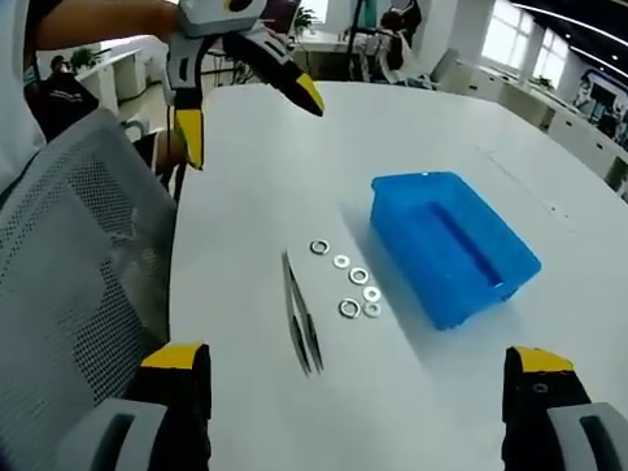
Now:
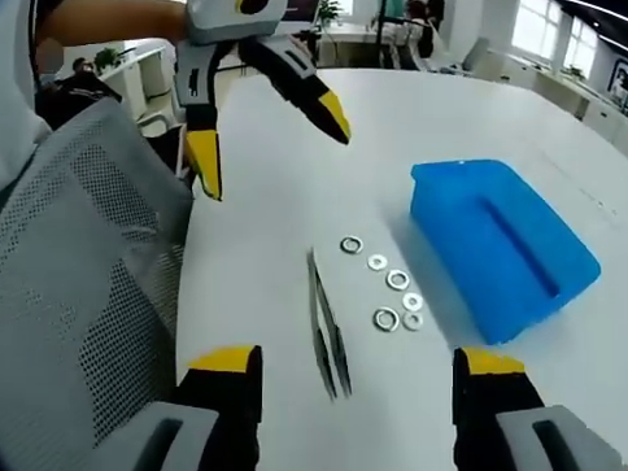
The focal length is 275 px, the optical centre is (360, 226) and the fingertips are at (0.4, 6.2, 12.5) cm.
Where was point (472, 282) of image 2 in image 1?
[422, 276]
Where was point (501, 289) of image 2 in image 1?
[445, 281]
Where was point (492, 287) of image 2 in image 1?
[438, 279]
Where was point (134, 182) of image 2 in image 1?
[124, 187]
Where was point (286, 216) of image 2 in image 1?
[261, 220]
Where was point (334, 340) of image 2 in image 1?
[306, 325]
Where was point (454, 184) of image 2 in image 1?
[410, 194]
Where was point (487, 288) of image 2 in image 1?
[434, 281]
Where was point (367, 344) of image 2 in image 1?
[334, 329]
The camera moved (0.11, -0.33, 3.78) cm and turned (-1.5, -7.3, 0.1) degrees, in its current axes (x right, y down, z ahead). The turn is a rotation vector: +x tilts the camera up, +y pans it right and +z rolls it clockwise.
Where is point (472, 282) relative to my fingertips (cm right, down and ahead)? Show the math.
Same point in image 1: (422, 276)
Lens distortion: too large to triangulate
Depth by eye ≈ 18.8 cm
Right of the camera ≈ 8.3 cm
Down from the camera ≈ 4.1 cm
Offset = (right, down, depth) - fingertips = (8.3, 4.1, 18.8) - (0.4, 6.2, 12.5) = (7.9, -2.1, 6.3) cm
Between the fingers? no
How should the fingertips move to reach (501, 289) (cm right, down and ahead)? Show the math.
Same point in image 1: (445, 281)
Lens distortion: too large to triangulate
Depth by eye ≈ 15.7 cm
Right of the camera ≈ 9.1 cm
Down from the camera ≈ 4.1 cm
Offset = (right, down, depth) - fingertips = (9.1, 4.1, 15.7) - (0.4, 6.2, 12.5) = (8.7, -2.1, 3.2) cm
Between the fingers? no
